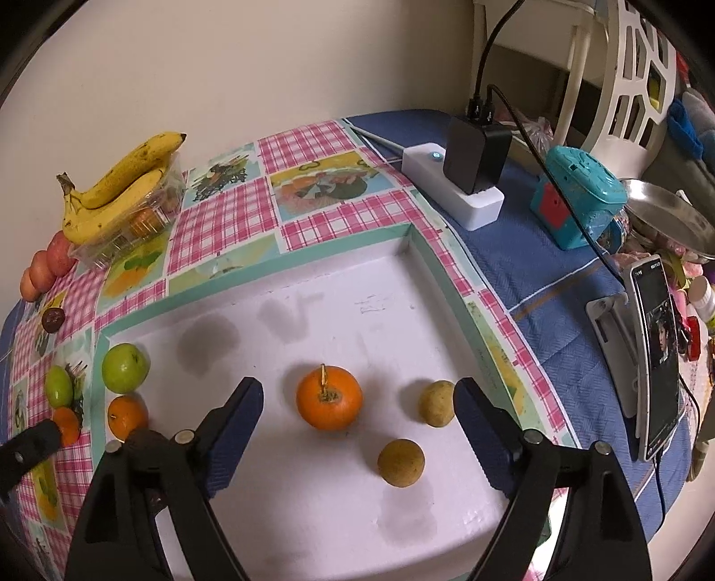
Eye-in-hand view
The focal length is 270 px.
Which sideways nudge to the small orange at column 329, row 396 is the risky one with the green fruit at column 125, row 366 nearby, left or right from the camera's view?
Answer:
left
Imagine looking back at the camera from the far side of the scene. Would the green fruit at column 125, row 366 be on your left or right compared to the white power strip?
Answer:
right
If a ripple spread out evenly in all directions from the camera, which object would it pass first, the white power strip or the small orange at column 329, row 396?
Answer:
the small orange
